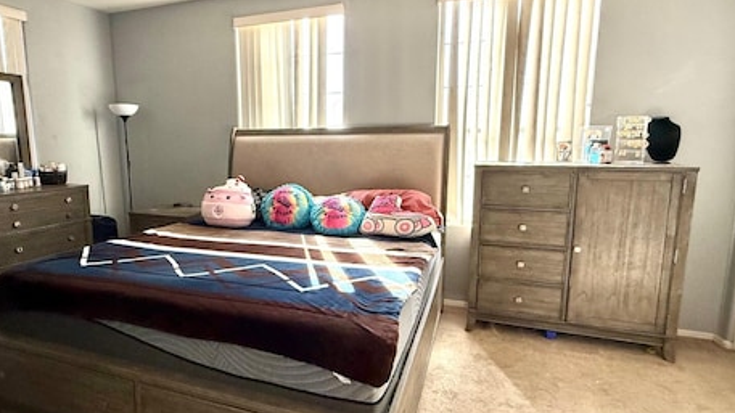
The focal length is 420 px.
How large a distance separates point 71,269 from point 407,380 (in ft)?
4.98

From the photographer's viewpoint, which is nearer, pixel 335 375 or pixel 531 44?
pixel 335 375

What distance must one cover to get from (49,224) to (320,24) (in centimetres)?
282

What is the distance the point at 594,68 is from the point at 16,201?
14.3 feet

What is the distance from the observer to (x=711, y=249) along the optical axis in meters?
3.04

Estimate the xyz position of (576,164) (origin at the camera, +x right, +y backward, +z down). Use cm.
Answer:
(133, -283, -27)

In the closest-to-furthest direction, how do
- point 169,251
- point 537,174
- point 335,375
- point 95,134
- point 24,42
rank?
point 335,375 → point 169,251 → point 537,174 → point 24,42 → point 95,134

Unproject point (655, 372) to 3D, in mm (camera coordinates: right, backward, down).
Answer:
(1678, -2635, 977)

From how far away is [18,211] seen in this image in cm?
293

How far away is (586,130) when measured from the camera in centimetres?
305

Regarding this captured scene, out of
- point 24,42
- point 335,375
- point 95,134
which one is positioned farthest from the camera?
point 95,134

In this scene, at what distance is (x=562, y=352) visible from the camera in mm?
2820

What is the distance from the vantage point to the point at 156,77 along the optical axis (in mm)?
4113

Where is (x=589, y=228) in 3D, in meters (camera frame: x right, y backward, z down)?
(1.40, -2.80, 0.14)

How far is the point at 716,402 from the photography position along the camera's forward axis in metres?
2.35

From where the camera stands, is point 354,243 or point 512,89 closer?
point 354,243

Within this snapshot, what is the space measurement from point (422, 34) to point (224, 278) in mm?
2594

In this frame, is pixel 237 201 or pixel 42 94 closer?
pixel 237 201

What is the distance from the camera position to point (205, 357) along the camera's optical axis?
1.48 meters

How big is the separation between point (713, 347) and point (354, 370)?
2.86m

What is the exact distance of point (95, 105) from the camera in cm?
406

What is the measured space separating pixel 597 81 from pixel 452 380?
2281 mm

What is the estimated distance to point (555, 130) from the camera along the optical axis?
10.5 ft
